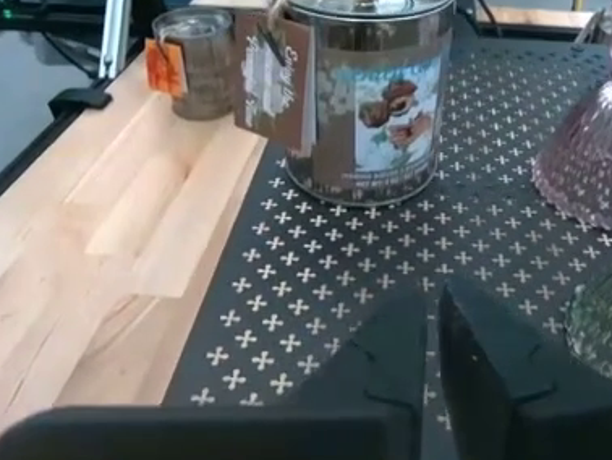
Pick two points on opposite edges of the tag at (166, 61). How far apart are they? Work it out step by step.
True size ≈ 4.9 cm
Opposite edges: (166, 42), (166, 93)
Size in the image = 93 - 42 = 51 px
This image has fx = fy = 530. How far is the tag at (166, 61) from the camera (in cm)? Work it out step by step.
Depth = focal length · true size / size in the image = 530 · 4.9 / 51 = 50.9 cm
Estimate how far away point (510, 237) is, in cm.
23.2
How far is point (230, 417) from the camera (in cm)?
3.5
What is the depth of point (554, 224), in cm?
23.9
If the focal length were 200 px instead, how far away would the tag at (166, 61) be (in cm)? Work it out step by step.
Depth = focal length · true size / size in the image = 200 · 4.9 / 51 = 19.2 cm
